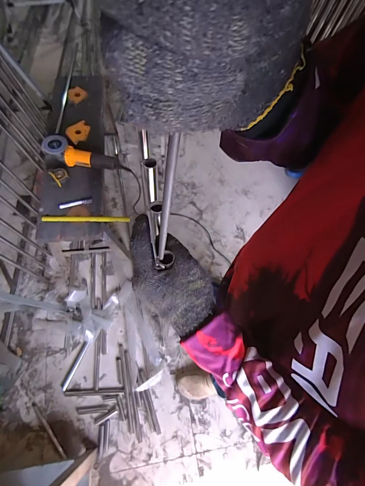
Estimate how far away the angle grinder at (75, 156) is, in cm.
112.2
